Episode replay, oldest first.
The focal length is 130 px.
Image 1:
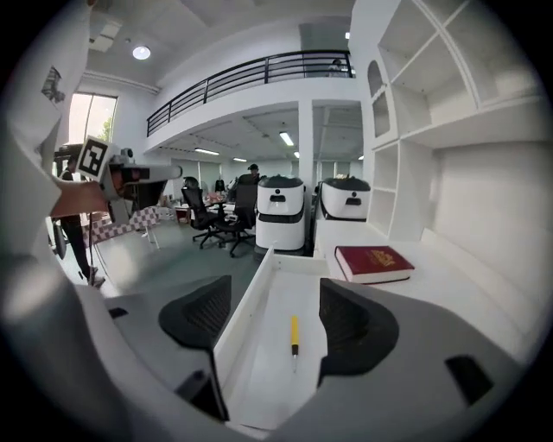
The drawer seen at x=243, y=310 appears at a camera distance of 0.28 meters.
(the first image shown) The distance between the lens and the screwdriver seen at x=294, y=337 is 0.26 meters.
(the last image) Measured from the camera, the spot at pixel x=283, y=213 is 1.38 meters away.
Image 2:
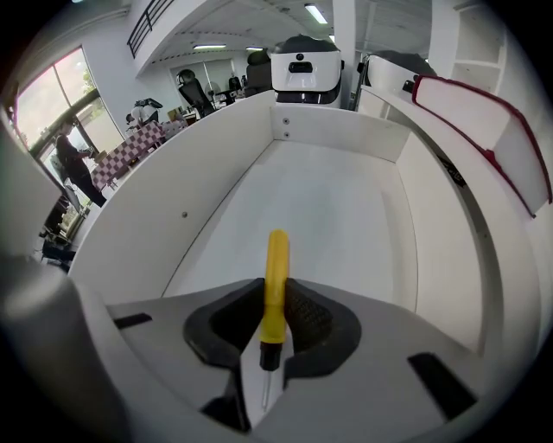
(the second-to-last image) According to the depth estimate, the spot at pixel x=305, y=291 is 0.44 meters from the camera.
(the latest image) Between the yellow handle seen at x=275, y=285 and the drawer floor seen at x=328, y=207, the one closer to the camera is the yellow handle.
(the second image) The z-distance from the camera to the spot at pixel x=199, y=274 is 0.12 meters.
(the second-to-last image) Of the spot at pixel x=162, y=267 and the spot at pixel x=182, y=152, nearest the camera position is the spot at pixel x=162, y=267.
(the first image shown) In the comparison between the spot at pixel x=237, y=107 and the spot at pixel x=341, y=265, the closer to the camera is the spot at pixel x=341, y=265.
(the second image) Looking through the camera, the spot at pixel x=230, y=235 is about 0.14 meters away.
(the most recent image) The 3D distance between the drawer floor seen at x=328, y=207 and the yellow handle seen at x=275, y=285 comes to 0.11 meters.
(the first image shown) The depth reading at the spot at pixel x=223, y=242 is 2.00 meters.
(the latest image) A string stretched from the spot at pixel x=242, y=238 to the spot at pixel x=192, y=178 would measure 0.09 meters.
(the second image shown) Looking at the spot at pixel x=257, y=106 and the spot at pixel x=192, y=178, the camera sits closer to the spot at pixel x=192, y=178.
